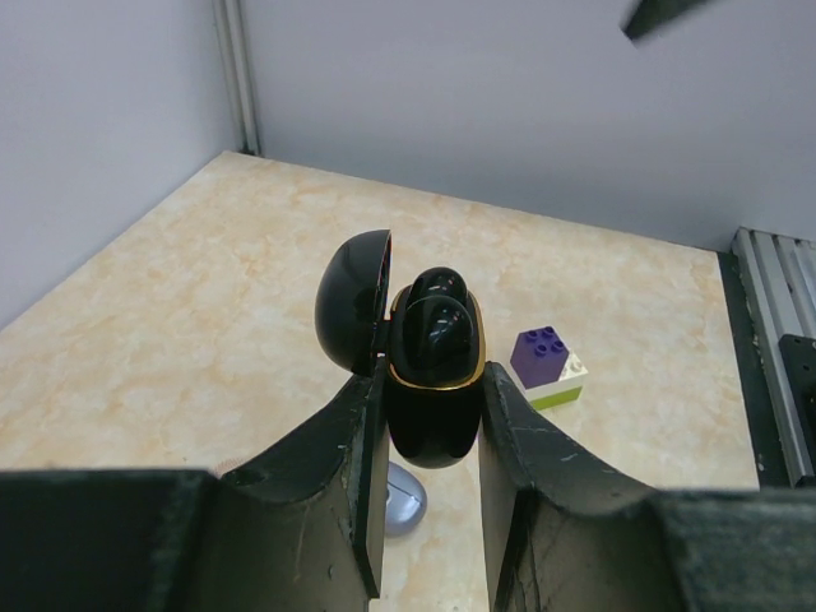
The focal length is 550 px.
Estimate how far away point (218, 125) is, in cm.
79.7
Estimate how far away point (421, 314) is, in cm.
12.3
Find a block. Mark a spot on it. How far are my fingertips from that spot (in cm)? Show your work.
Where the fingertips would meet: at (432, 377), depth: about 14.9 cm
Block: at (537, 360), depth: about 44.6 cm
Ahead = object depth - fingertip depth = 44.6 - 14.9 = 29.7 cm
Right of the fingertips: about 8.5 cm
Down from the fingertips: about 2.4 cm
Distance = sqrt(ahead^2 + right^2 + down^2) = sqrt(29.7^2 + 8.5^2 + 2.4^2) = 31.0 cm
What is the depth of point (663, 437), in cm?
48.9
